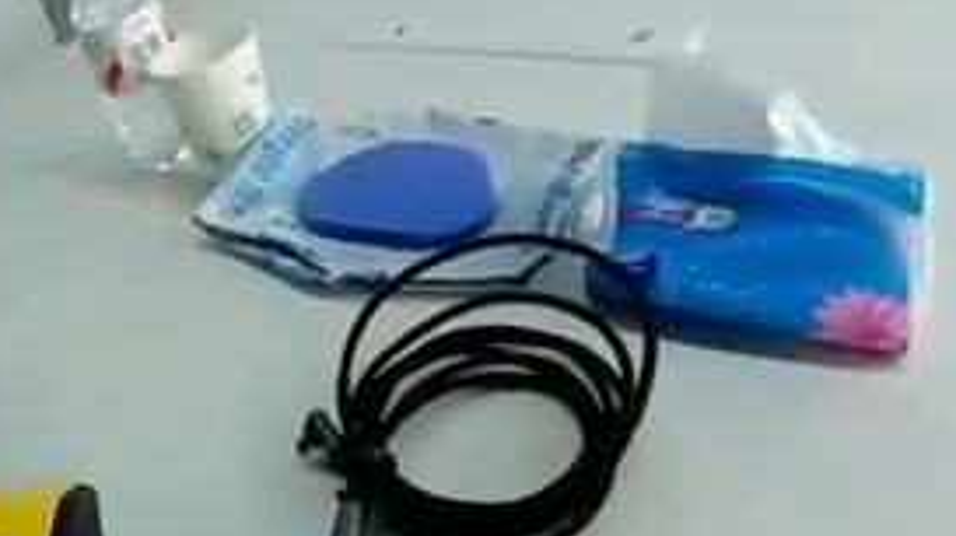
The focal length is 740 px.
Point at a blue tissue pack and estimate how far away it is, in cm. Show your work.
Location: (765, 243)
Opposite edges: (759, 334), (775, 156)
Size in the image = √((775 - 759)² + (334 - 156)²) = 179 px
Actual size ≈ 7.1 cm
Depth = focal length × actual size / size in the image = 740 × 7.1 / 179 = 29.4 cm
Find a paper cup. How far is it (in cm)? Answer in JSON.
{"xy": [204, 75], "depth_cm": 40.7}
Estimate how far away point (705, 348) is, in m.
0.29
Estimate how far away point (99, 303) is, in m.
0.37
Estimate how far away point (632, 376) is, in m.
0.27
